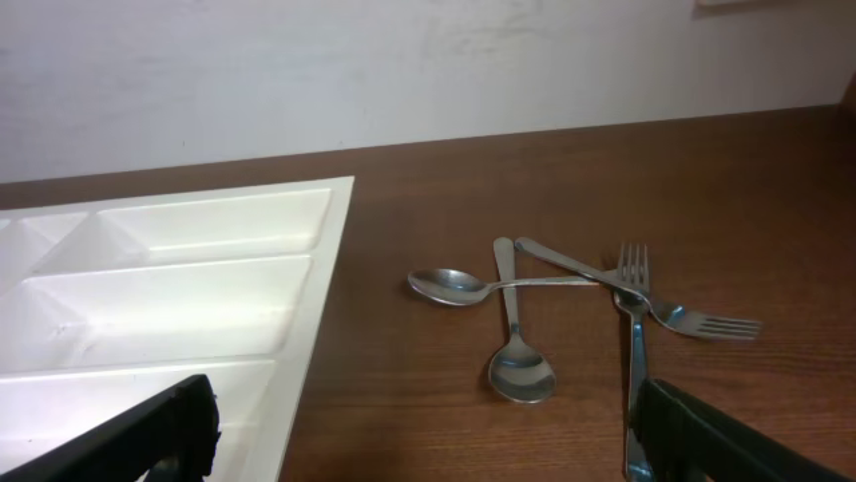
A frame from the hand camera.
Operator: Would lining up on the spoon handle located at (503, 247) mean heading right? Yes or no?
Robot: Yes
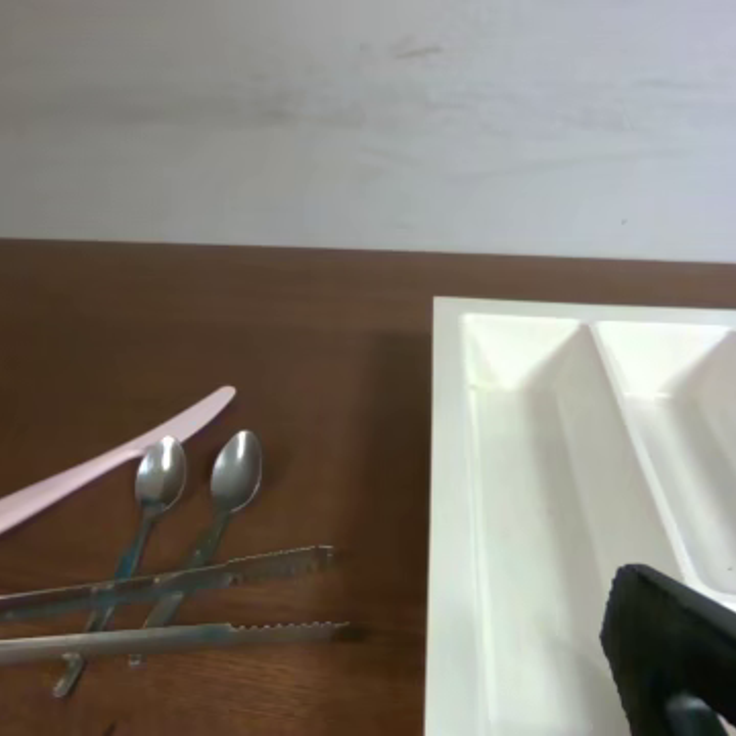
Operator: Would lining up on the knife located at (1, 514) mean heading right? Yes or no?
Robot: No
